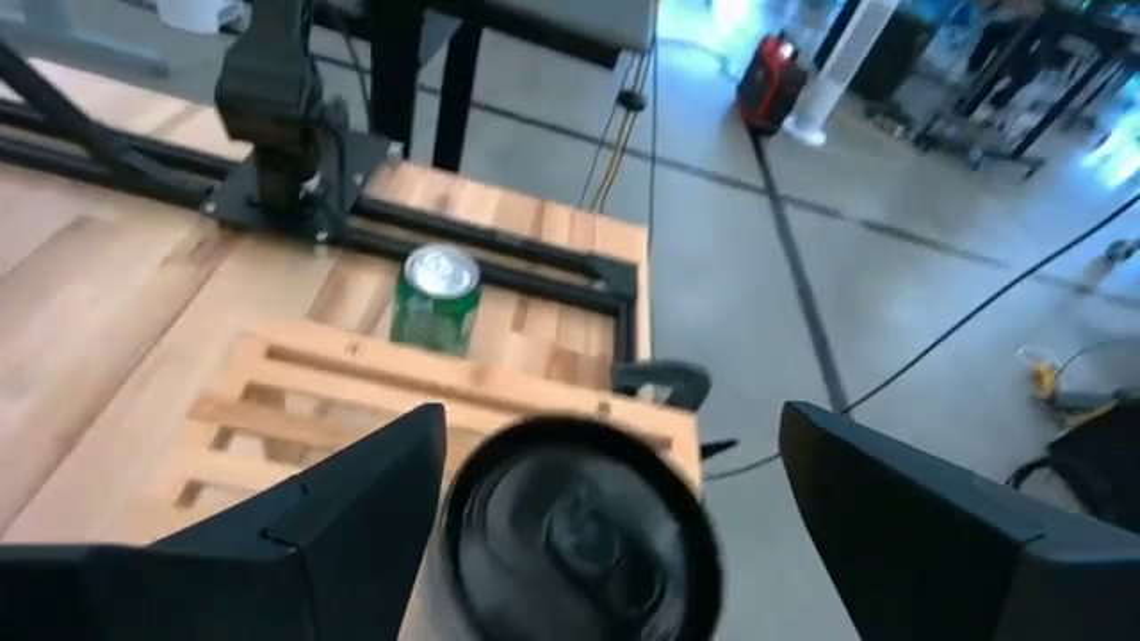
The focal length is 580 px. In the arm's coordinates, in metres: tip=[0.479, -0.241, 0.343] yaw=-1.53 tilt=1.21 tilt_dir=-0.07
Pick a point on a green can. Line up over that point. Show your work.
Green can: at (437, 285)
Spot straight below the gripper: below the image
Offset right in the image ≈ -0.049 m
Offset up in the image ≈ 0.264 m
Image right, in the arm's axes = (cos(yaw), sin(yaw)) = (cos(-1.53), sin(-1.53)) = (0.041, -0.999)
Image up, in the arm's axes = (-sin(yaw), cos(yaw)) = (0.999, 0.041)
Move = offset right × image right + offset up × image up = -0.049 × (0.041, -0.999) + 0.264 × (0.999, 0.041) = (0.262, 0.060) m
Goal = tip + move = (0.479, -0.241) + (0.262, 0.060) = (0.741, -0.181) m
Length of the move = √(0.262² + 0.060²) = 0.269 m
Lined up already (within 0.02 m)? 0.269 ≥ 0.02, so no
